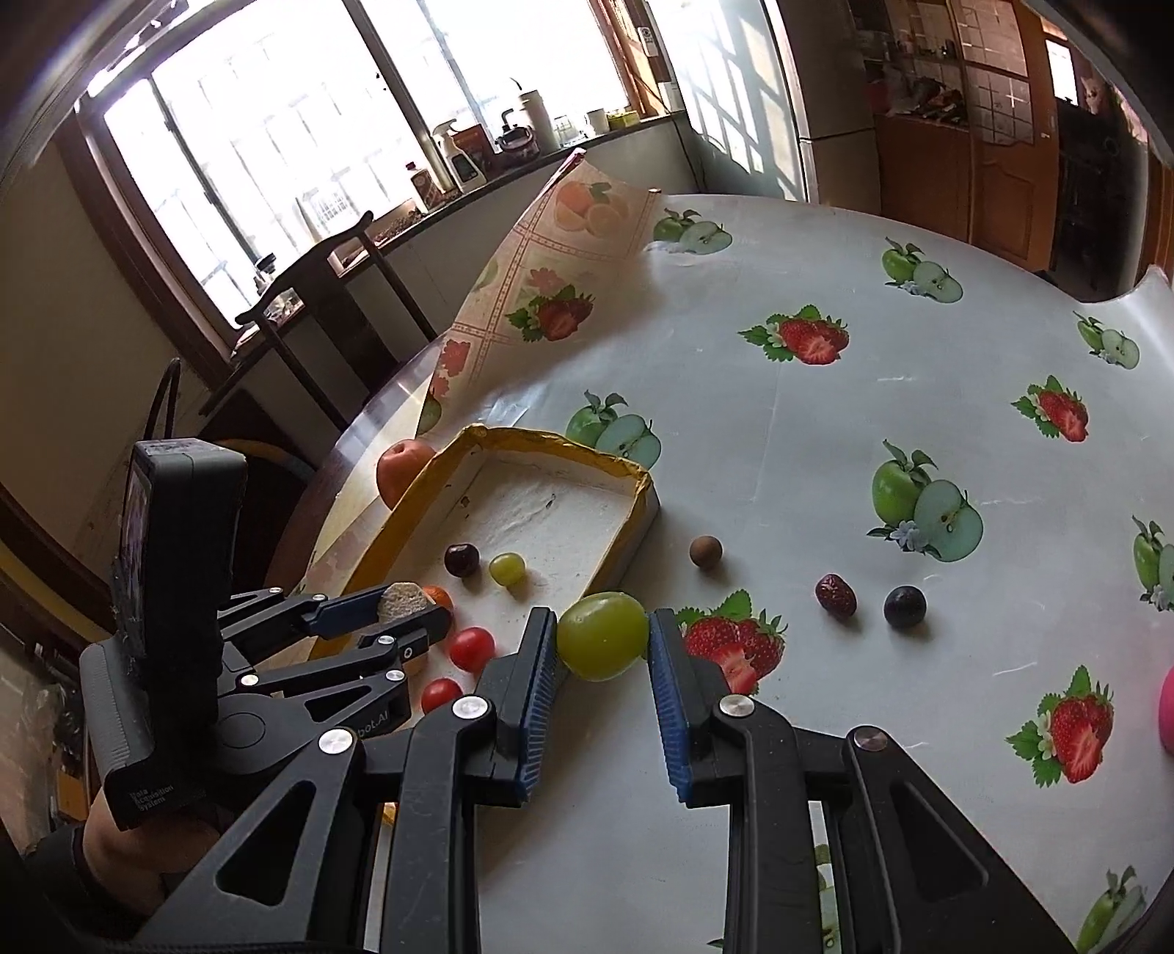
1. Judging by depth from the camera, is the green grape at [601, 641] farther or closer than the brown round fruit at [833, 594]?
Closer
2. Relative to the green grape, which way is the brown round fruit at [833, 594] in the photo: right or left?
Right
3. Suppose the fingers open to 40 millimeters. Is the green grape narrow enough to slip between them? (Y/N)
Y
